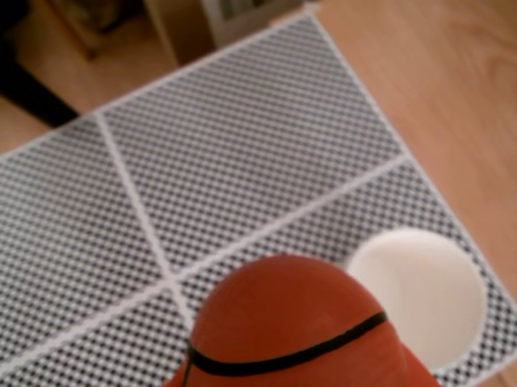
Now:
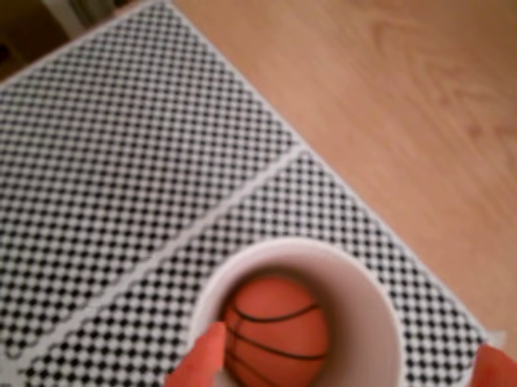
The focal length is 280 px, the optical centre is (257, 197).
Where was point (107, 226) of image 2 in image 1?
[249, 193]
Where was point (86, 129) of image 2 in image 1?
[240, 118]
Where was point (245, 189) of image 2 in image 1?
[353, 183]
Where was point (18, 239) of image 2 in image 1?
[187, 190]
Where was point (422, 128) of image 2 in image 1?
[515, 158]
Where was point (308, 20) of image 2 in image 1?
[431, 46]
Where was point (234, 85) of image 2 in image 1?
[358, 96]
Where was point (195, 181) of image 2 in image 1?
[315, 171]
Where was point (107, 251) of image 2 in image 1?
[247, 210]
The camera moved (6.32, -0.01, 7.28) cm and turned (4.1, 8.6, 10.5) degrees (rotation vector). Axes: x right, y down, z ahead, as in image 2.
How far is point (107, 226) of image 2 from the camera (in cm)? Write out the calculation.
In image 1: (249, 193)
Lens distortion: small
Corrected for the turn = (249, 193) rotated by (-4.1, -8.6, -10.5) degrees = (208, 219)
Parallax in x = 208 - 107 = 101 px
Pixels from centre = 208 - 257 = -49 px
Depth = (focal length × move right - pixels from centre × move ahead) / parallax = (280 × 6.32 - (-49) × 7.28) / 101 = (1769.6 - (-356.72)) / 101 = 2126.32 / 101 = 21.1 cm
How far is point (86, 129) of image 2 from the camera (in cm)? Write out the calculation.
In image 1: (240, 118)
Lens distortion: small
Corrected for the turn = (240, 118) rotated by (-4.1, -8.6, -10.5) degrees = (185, 146)
Parallax in x = 185 - 86 = 99 px
Pixels from centre = 185 - 257 = -72 px
Depth = (focal length × move right - pixels from centre × move ahead) / parallax = (280 × 6.32 - (-72) × 7.28) / 99 = (1769.6 - (-524.16)) / 99 = 2293.76 / 99 = 23.2 cm
